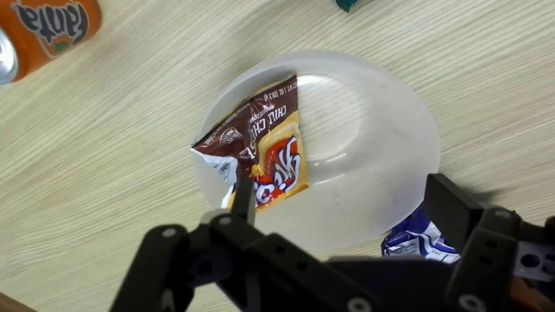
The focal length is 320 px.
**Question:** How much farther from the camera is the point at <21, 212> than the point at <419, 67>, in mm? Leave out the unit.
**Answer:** 146

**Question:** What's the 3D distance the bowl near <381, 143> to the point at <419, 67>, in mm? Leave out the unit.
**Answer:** 83

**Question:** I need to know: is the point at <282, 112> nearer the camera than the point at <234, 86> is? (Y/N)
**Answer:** N

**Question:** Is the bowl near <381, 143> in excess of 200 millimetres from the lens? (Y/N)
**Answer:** Y

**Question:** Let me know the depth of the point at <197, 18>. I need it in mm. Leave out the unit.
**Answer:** 278

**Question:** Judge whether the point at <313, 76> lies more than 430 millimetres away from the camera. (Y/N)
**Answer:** N

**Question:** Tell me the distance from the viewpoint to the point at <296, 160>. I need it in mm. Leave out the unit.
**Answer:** 334

